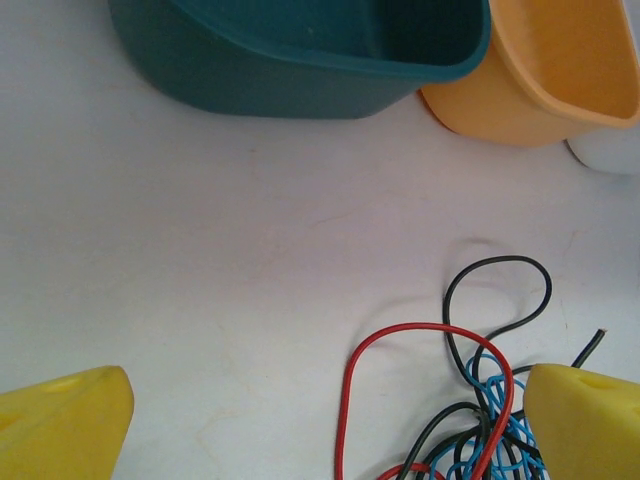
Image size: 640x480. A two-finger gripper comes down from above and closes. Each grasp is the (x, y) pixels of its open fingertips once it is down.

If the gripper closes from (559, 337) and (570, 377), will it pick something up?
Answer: No

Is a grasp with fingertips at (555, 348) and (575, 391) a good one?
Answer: No

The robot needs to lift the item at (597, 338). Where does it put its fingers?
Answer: [[573, 325], [589, 358]]

